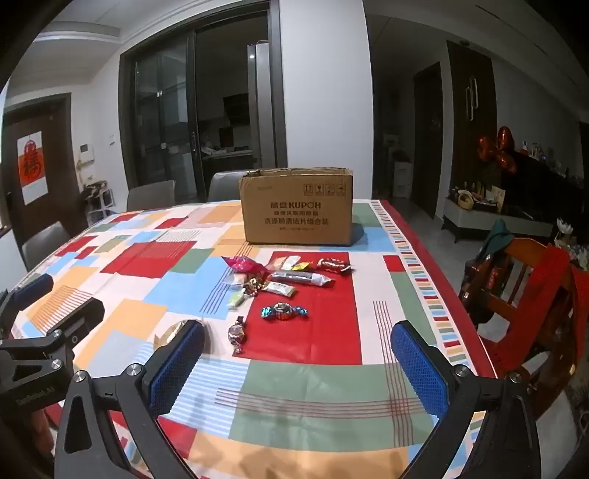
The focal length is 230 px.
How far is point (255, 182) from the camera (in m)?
0.436
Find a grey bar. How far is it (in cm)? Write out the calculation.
Position in the image: (300, 276)
Edge pixels: (270, 274), (332, 281)
Apparent size = sqrt((332 - 270)^2 + (281 - 274)^2) = 62 px
Real size ≈ 10.4 cm
Distance = focal length * real size / apparent size = 230 * 10.4 / 62 = 38.6 cm
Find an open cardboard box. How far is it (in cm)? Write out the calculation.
Position in the image: (297, 206)
Edge pixels: (241, 206), (352, 206)
Apparent size = 352 - 241 = 111 px
Real size ≈ 22.8 cm
Distance = focal length * real size / apparent size = 230 * 22.8 / 111 = 47.2 cm
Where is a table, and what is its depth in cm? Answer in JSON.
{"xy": [313, 387], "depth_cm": 21.2}
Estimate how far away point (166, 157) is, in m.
1.624
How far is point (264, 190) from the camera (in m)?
0.440
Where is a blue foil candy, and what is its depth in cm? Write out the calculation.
Position in the image: (284, 311)
Edge pixels: (260, 311), (307, 310)
Apparent size = sqrt((307 - 260)^2 + (311 - 310)^2) = 47 px
Real size ≈ 6.5 cm
Distance = focal length * real size / apparent size = 230 * 6.5 / 47 = 31.8 cm
